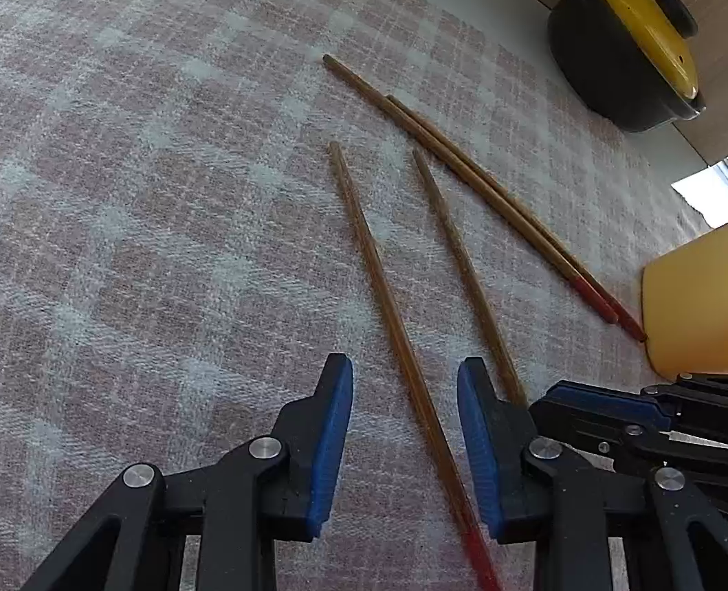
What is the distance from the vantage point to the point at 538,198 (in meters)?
0.226

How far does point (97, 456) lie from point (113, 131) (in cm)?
11.7

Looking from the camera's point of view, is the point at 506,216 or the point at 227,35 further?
the point at 506,216

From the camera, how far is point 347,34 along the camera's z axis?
7.65 inches

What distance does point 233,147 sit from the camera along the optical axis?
15.5 cm

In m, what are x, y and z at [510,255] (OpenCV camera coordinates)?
(0.074, -0.020, 0.204)

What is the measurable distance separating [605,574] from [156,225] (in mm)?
156

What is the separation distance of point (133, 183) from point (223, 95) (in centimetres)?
5.4

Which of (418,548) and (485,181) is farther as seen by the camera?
(485,181)

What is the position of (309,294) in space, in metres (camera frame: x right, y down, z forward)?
(-0.020, 0.000, 0.156)

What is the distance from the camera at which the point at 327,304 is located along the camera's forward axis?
15.7cm

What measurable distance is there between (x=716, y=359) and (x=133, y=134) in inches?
12.98

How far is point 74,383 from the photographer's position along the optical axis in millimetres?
112

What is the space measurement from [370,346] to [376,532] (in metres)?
0.073

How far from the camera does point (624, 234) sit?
0.262 m

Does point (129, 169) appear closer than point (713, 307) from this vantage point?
Yes

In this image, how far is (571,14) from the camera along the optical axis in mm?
259

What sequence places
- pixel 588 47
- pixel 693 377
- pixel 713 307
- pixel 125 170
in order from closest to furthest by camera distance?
pixel 125 170 → pixel 693 377 → pixel 713 307 → pixel 588 47

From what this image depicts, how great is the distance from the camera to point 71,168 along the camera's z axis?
125mm

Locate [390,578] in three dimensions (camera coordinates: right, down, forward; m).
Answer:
(0.008, 0.111, 0.139)

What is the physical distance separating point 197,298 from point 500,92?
0.710 ft

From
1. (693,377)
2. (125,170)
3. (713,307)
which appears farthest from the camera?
(713,307)

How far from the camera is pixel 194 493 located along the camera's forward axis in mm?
71
